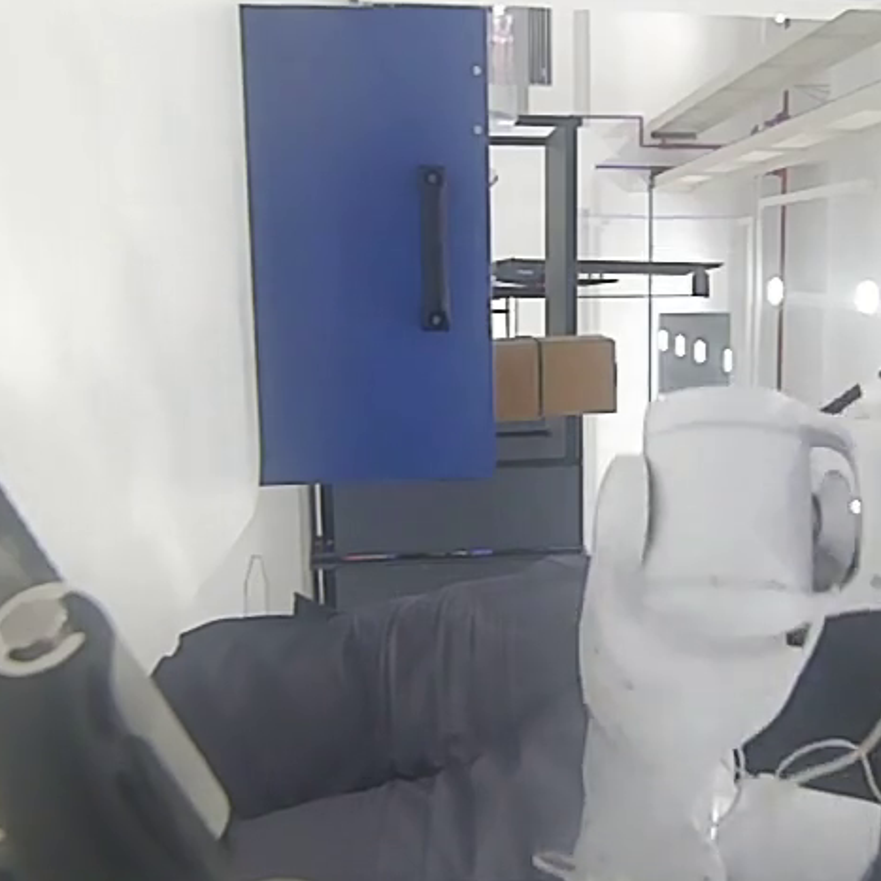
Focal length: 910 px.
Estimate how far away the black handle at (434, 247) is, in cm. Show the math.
Real size ≈ 13.7 cm
Opposite edges: (433, 165), (436, 331)
Size in pixels = √((436 - 433)² + (331 - 165)²) = 166 px
Depth = focal length × real size / size in pixels = 910 × 13.7 / 166 = 75.1 cm
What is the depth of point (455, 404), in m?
0.79
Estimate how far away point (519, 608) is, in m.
1.01
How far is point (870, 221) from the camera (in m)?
7.24
